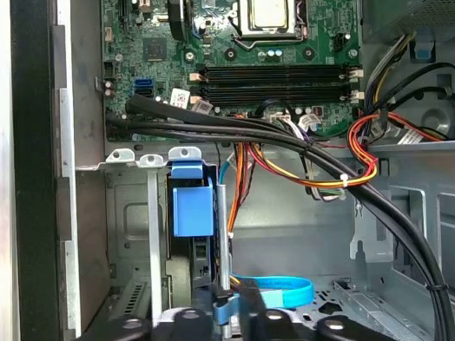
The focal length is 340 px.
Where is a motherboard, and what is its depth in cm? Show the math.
Pixel: (220, 29)
Edge pixels: (102, 39), (358, 39)
Apparent span = 358 - 102 = 256 px
Physical span ≈ 24.4 cm
Depth = focal length × physical span / apparent span = 340 × 24.4 / 256 = 32.4 cm
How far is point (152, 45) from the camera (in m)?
0.322
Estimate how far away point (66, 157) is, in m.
0.171
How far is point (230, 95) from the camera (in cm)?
31.8
